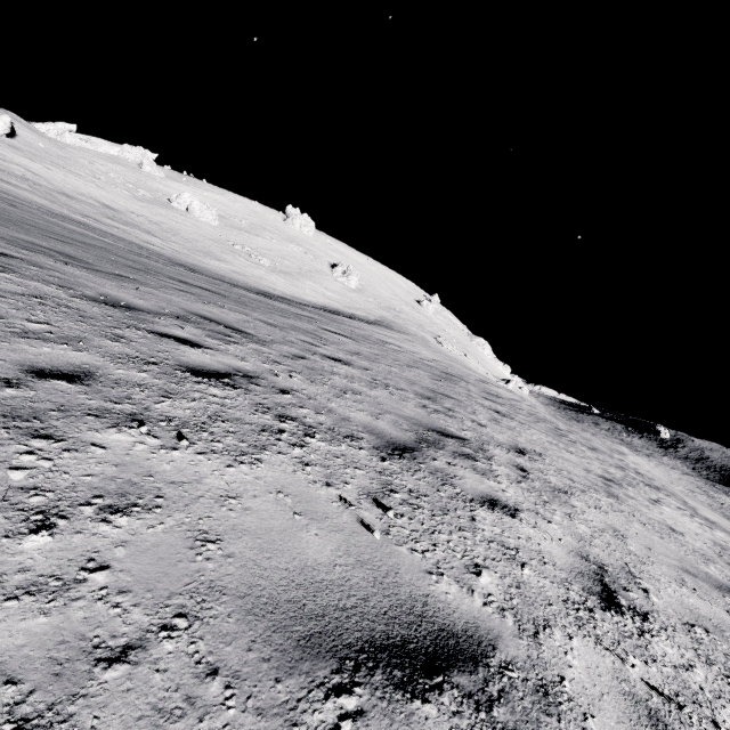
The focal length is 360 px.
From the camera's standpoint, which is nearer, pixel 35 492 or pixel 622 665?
pixel 35 492

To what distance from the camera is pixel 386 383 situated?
25.0 feet

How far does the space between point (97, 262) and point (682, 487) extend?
60132 mm

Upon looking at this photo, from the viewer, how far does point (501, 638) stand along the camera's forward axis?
193 centimetres

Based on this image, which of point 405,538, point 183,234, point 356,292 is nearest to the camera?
point 405,538

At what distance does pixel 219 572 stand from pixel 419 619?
100cm

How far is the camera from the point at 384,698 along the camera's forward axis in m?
1.37

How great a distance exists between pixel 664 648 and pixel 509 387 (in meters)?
70.0

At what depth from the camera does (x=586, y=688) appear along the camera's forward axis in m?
1.89

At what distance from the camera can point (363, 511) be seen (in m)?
2.54

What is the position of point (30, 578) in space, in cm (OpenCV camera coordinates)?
(-114, 73, 125)

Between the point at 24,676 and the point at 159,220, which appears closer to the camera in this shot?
the point at 24,676

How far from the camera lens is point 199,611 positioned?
1384 millimetres

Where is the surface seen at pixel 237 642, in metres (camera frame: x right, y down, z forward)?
(-0.47, 1.02, 1.34)

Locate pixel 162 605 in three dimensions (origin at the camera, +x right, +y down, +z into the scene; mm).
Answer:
(-749, 888, 1351)

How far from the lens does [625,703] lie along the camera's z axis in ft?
6.31

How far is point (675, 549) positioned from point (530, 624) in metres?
5.30

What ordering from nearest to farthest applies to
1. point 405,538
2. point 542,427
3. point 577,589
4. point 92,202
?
point 405,538 → point 577,589 → point 542,427 → point 92,202

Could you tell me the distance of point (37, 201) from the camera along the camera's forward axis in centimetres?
2462

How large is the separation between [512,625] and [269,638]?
1443mm

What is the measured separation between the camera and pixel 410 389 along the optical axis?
26.8 ft

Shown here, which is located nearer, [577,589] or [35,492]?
[35,492]

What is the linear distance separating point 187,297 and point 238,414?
5.78 m
